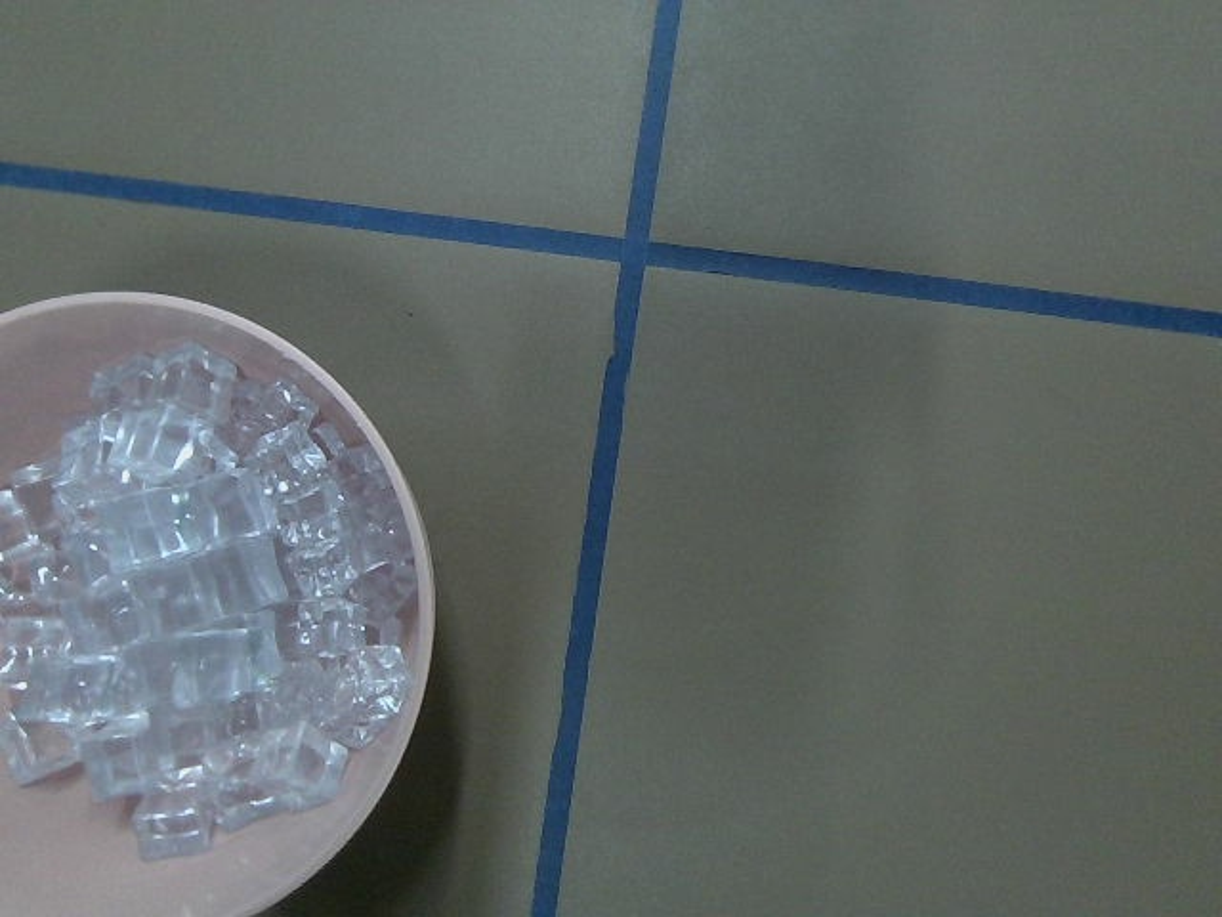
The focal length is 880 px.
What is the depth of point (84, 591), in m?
0.314
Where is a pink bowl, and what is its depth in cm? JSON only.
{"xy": [69, 860], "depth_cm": 30.9}
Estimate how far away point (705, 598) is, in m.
0.362
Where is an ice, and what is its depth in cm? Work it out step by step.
Pixel: (172, 820)
Endpoints: (136, 830), (210, 814)
Apparent span = √((210 - 136)² + (830 - 814)²) = 76 px
True span ≈ 2.7 cm
Depth = focal length × true span / apparent span = 880 × 2.7 / 76 = 31.3 cm
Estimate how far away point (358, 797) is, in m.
0.295
